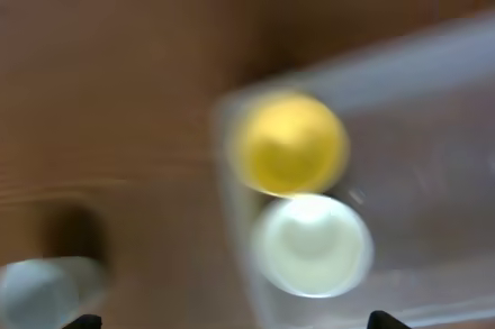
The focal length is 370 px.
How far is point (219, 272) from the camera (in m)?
0.38
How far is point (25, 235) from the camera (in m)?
0.42
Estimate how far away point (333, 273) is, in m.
0.27
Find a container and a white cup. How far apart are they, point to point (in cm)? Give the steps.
Container: at (459, 168), depth ≈ 33.5 cm
White cup: at (312, 246), depth ≈ 27.7 cm
Gap in the image plane ≈ 16.4 cm
Depth gap = 33.5 - 27.7 = 5.8 cm
Total distance = sqrt(gap in the image plane^2 + depth gap^2) = sqrt(16.4^2 + 5.8^2) = 17.4 cm
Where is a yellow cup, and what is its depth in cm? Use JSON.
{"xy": [290, 143], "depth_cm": 29.2}
